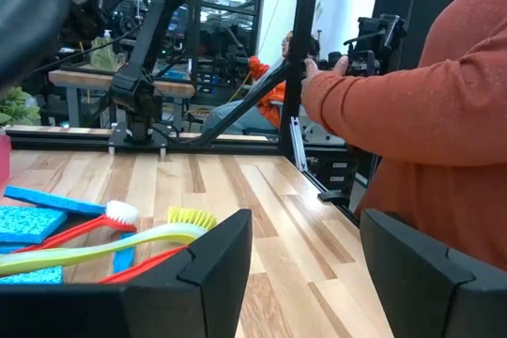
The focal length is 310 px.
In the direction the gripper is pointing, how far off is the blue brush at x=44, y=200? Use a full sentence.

The forward offset of the blue brush at x=44, y=200 from the gripper's fingertips along the tool axis is 10.3 inches.

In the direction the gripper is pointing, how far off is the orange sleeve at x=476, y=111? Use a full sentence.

The forward offset of the orange sleeve at x=476, y=111 from the gripper's fingertips along the tool axis is 8.4 inches.

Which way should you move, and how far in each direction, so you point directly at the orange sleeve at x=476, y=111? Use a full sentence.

Before approaching the orange sleeve at x=476, y=111, the arm must first move 7.4 inches right and 0.4 inches up.

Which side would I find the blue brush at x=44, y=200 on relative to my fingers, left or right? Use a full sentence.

Relative to the end effector, the blue brush at x=44, y=200 falls on the left.

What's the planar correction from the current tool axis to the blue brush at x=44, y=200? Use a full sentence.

Aligning the claw with the blue brush at x=44, y=200 in the gripper's own frame takes 12.7 inches left and 4.5 inches down.

